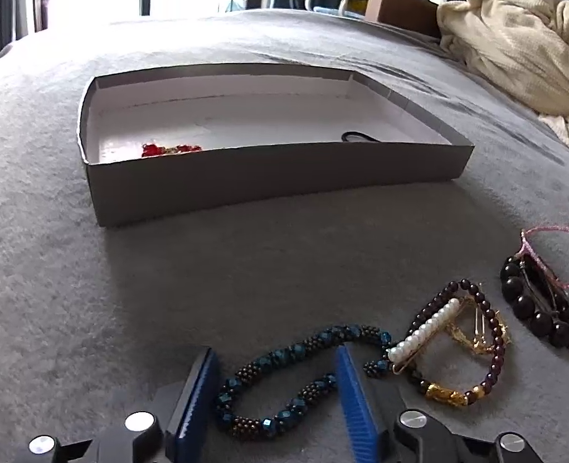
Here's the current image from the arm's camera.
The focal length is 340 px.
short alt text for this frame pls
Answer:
Beaded jewelry and open box on grey fabric
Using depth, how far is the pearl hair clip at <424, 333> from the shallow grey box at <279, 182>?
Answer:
The distance is about 11.2 centimeters.
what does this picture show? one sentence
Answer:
A gripper is positioned over a dark blue beaded loop on a grey cloth surface, with other beaded accessories and an open shallow box nearby.
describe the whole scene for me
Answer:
A shallow grey box with a white interior sits on a grey fabric surface, holding a small red item and a thin black loop. In front of it are a dark blue beaded loop, a dark red and gold beaded bracelet with a white pearl-covered piece, and some large black beads at the right edge. The gripper's two blue-sided fingers are at the bottom, and a cream cloth is bunched up at the top right.
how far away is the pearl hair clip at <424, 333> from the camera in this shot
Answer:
Around 13.3 centimeters.
